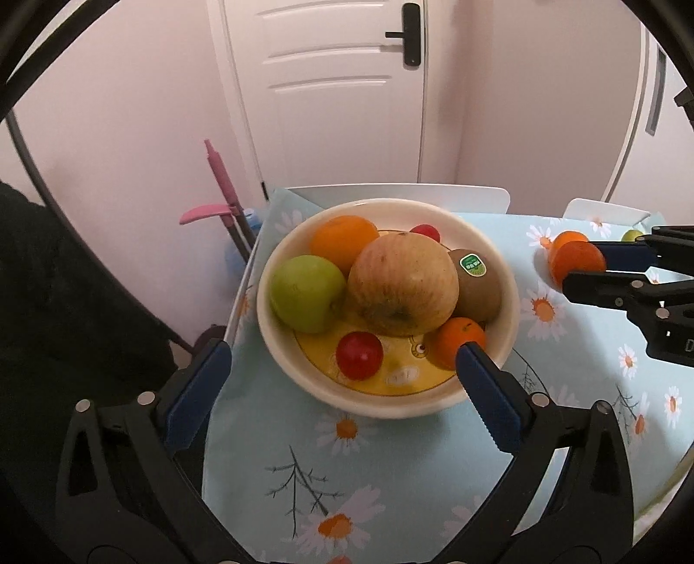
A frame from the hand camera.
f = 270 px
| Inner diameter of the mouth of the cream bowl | 18.8 centimetres |
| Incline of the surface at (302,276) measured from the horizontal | 8° |
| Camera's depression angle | 53° |
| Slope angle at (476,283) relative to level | 17° |
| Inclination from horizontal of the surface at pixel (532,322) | 0° |
